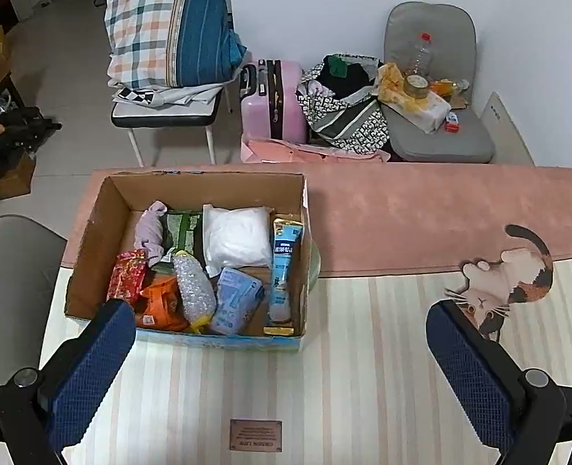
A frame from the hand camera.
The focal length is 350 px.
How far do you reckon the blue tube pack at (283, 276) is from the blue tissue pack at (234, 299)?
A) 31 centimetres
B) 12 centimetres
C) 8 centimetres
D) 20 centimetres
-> C)
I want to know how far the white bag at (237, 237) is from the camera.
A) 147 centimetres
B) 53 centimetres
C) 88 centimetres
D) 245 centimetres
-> B)
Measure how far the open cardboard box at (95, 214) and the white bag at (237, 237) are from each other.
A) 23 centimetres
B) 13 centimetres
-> A)
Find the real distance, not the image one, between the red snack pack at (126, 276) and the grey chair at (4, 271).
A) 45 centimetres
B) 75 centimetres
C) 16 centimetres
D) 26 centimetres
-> D)
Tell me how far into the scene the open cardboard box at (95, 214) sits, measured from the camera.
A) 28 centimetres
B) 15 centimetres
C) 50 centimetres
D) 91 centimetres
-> C)
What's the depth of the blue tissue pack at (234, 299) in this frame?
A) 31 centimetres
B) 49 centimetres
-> B)
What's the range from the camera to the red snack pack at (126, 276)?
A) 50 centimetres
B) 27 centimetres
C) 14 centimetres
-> A)
